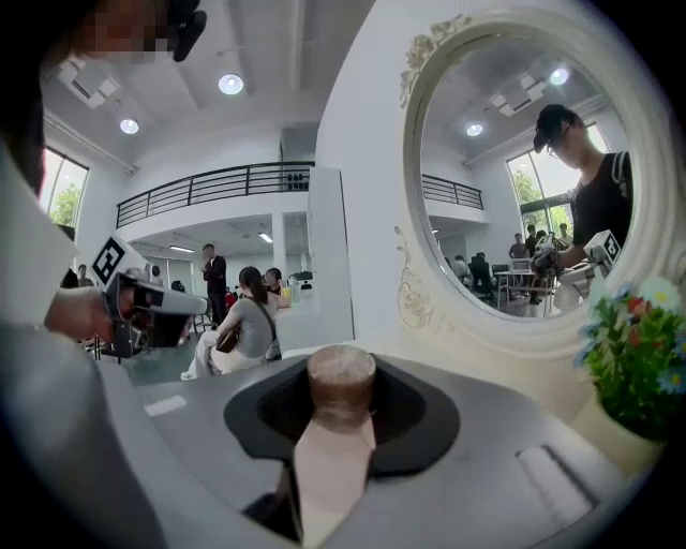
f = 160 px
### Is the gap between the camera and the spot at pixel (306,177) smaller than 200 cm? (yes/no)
no

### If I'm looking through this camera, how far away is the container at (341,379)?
Around 8 cm.

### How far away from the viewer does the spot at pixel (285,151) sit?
I'd say 377 cm.

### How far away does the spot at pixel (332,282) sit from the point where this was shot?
123 cm, roughly.

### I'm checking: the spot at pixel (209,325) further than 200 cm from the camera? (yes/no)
yes

